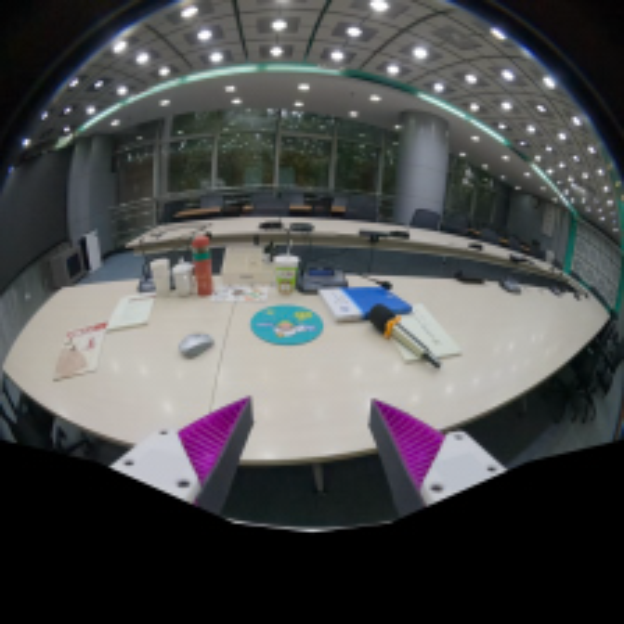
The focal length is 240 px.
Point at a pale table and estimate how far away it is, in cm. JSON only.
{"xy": [307, 391], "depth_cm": 50.7}
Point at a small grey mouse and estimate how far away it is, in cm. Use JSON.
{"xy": [196, 346], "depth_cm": 56.6}
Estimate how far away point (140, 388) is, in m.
0.441
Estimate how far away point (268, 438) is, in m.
0.394
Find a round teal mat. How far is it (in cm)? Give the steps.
Pixel: (288, 327)
Edge pixels: (252, 324), (321, 324)
Size in pixels = 321 − 252 = 69 px
Real size ≈ 21.1 cm
Depth = focal length × real size / size in pixels = 240 × 21.1 / 69 = 73.4 cm
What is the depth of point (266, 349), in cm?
62.4
